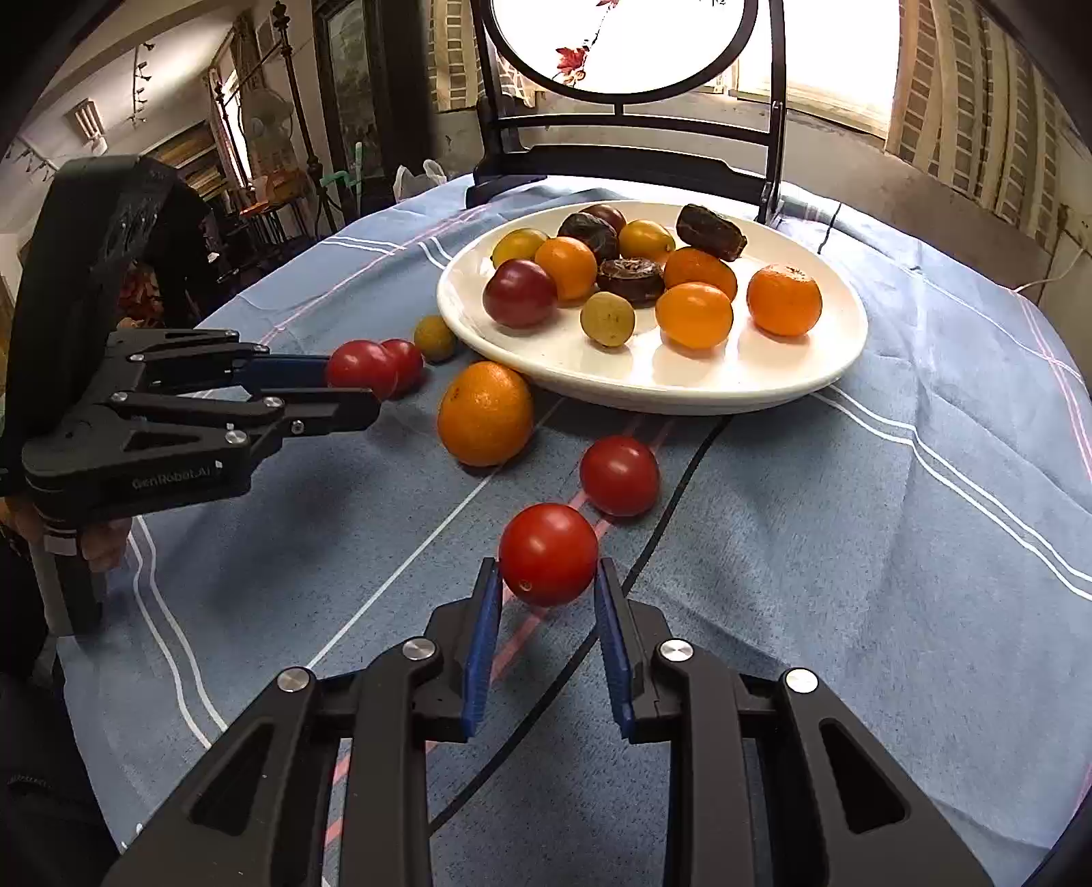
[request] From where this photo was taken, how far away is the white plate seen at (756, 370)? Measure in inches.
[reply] 7.5 in.
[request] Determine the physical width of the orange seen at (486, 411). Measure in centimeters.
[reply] 3.9 cm.
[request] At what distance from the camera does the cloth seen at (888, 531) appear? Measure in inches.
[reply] 5.2 in.
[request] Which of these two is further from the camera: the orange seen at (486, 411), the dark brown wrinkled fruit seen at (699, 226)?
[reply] The dark brown wrinkled fruit.
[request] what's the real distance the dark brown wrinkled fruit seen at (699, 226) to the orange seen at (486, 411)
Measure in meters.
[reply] 0.154 m.
